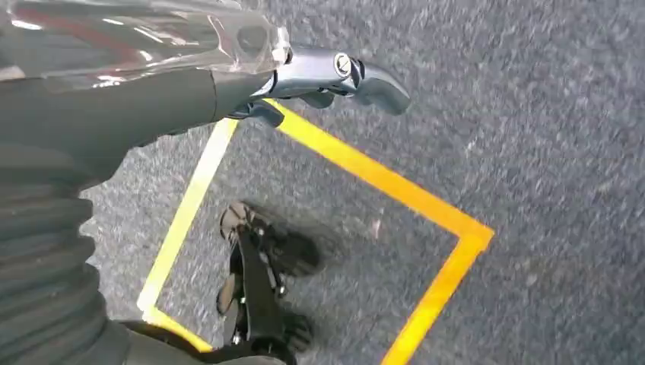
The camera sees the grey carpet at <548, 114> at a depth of 39.6 centimeters.
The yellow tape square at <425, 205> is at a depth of 41.1 centimeters.
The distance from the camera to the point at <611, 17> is 38.4 centimeters.
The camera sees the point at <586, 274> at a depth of 41.0 centimeters.
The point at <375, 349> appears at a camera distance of 43.2 centimeters.
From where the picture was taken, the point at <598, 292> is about 41.1 centimeters away.
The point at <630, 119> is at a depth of 39.2 centimeters.
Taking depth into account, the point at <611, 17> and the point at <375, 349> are 50.4 centimeters apart.
